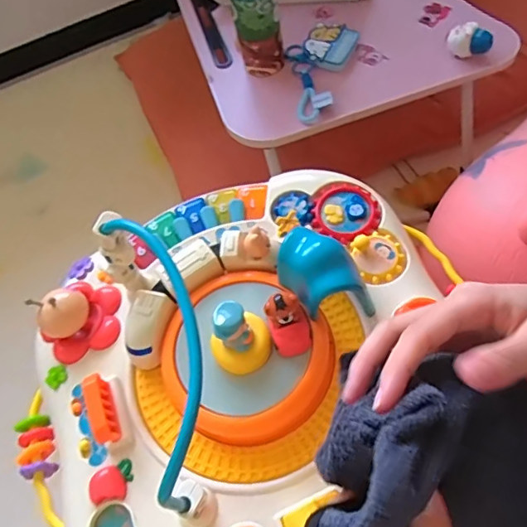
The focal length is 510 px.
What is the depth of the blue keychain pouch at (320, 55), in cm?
65.2
